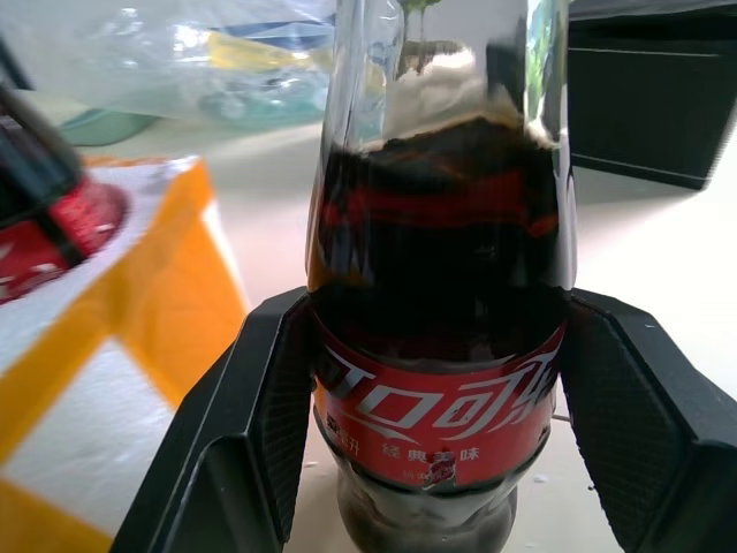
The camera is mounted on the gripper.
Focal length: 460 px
| the surface at (333, 392) distance from viewpoint | 82 mm |
| point-to-point distance the surface at (252, 514)–the surface at (333, 392) | 25 mm |
| measured depth of the surface at (119, 52) | 397 mm |
